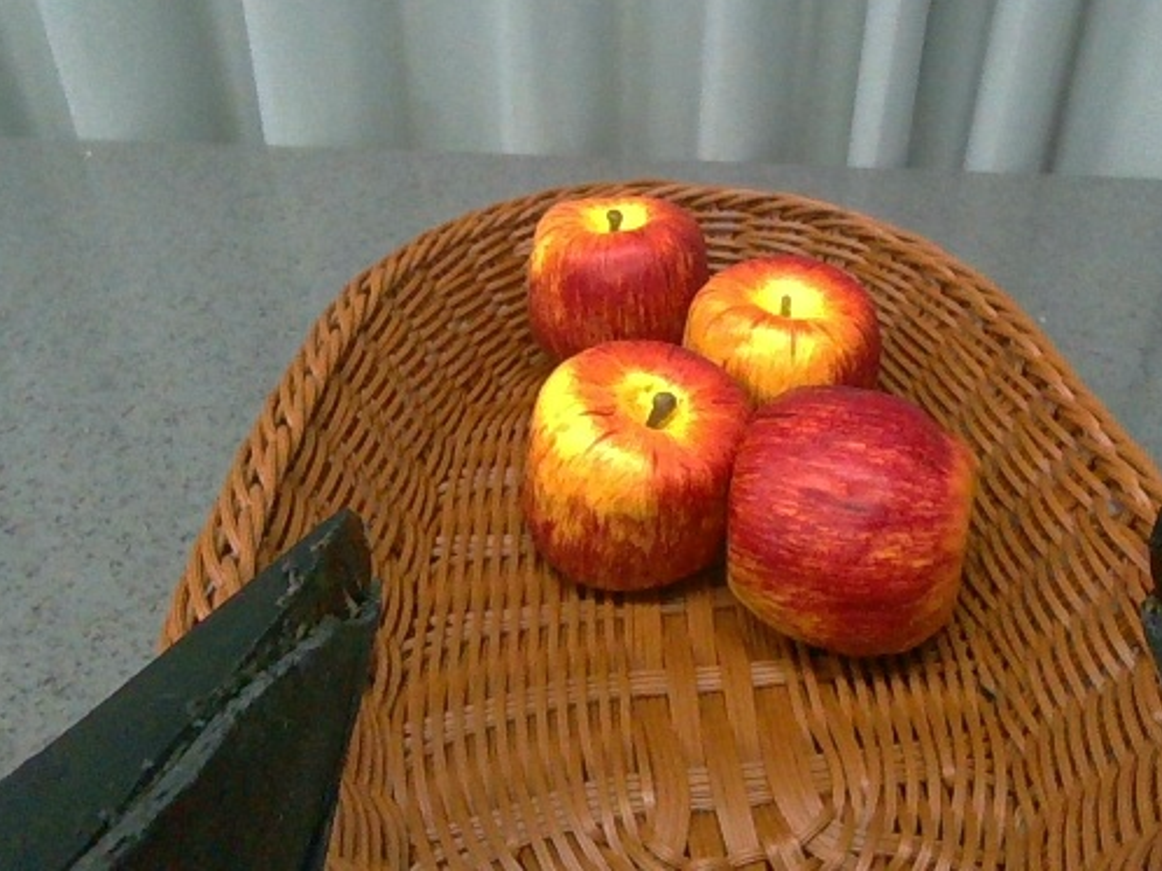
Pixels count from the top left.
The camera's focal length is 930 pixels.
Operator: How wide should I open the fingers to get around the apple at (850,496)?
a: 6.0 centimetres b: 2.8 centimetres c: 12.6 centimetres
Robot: a
